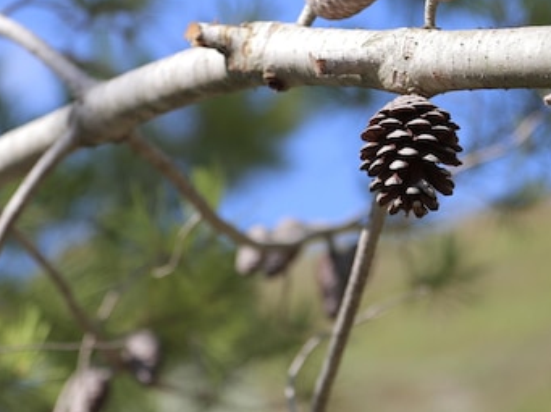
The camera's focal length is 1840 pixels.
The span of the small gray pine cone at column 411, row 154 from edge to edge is 4.3 centimetres.
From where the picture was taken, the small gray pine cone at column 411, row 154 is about 80.6 centimetres away.
